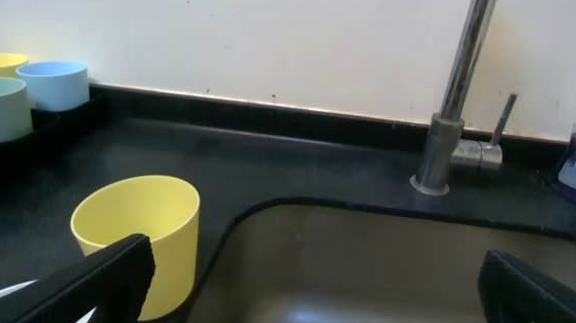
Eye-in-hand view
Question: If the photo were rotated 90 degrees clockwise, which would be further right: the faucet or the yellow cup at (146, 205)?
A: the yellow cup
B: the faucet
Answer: B

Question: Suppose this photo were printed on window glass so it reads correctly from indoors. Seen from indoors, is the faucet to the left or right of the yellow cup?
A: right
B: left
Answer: A

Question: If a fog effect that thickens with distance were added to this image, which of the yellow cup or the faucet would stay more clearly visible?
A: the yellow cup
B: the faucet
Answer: A

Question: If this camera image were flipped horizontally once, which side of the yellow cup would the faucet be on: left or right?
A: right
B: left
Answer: B

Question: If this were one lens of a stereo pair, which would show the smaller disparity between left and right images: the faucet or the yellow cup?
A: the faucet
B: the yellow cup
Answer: A

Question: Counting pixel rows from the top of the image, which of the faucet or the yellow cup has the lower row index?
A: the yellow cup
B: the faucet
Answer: B

